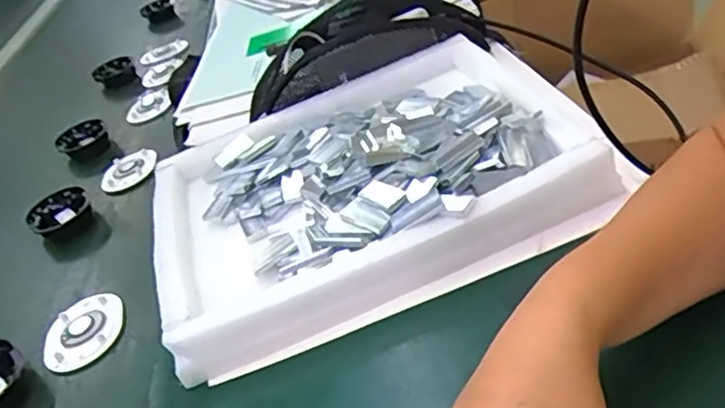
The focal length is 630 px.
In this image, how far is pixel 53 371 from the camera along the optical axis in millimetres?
529

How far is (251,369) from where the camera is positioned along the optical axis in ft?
1.54

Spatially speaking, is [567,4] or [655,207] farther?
[567,4]

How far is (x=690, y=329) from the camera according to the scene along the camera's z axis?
1.217 feet

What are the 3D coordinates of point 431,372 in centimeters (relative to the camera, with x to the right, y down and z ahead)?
(4.5, 10.9, 41.1)

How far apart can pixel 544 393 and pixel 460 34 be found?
46.8 cm

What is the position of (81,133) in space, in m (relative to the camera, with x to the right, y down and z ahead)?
(-0.391, -0.098, 0.880)

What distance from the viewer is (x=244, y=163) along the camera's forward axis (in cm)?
62.6

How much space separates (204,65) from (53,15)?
1.09 metres

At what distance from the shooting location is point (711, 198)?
14.05 inches

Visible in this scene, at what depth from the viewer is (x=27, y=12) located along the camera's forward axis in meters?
1.63

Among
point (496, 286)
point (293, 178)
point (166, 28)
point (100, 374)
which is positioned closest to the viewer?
point (496, 286)

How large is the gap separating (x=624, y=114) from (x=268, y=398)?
1.10m

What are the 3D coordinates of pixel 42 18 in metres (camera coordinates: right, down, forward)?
(-0.872, -0.506, 1.726)

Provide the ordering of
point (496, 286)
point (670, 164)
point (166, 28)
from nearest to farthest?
point (670, 164) < point (496, 286) < point (166, 28)

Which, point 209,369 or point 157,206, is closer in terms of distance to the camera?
point 209,369

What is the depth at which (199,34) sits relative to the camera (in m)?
1.14

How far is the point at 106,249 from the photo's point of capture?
2.180ft

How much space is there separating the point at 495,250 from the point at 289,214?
0.19m

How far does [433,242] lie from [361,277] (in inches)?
2.28

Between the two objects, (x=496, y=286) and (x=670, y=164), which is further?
(x=496, y=286)

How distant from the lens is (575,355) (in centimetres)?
29.3

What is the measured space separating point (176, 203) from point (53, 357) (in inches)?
6.84
